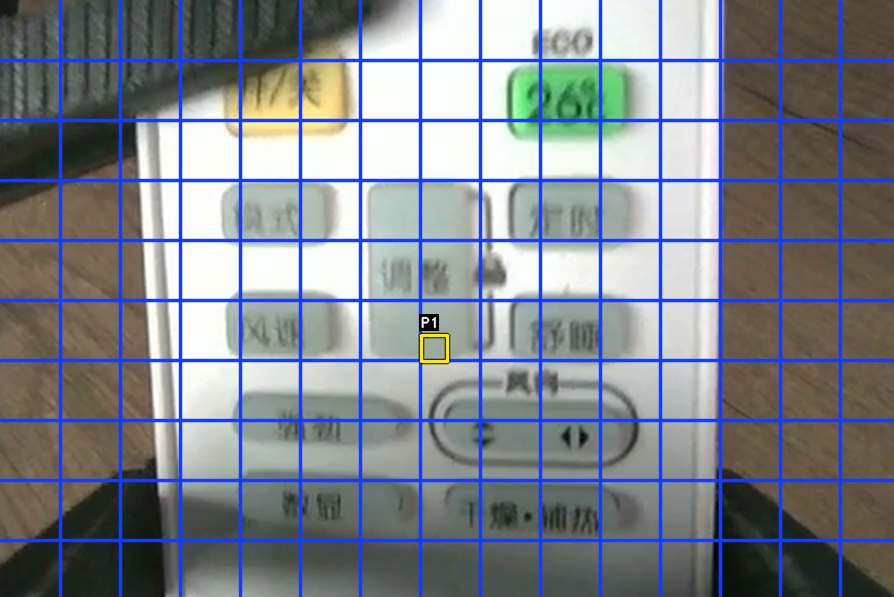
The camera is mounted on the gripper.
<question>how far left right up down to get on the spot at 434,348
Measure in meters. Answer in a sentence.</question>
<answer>For a straight-on approach to the spot at 434,348, shift the end effector 0.003 metres to the left and 0.027 metres up.</answer>
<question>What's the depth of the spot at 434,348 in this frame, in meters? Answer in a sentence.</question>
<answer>The distance between the lens and the spot at 434,348 is 0.079 metres.</answer>
